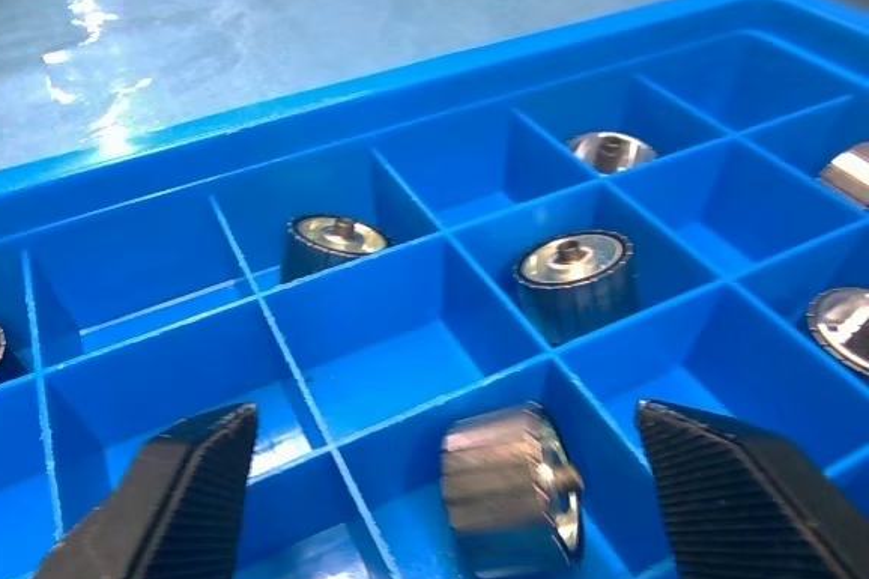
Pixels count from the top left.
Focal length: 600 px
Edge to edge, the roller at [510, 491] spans 3.0 centimetres.
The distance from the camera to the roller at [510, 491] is 12.4 centimetres.
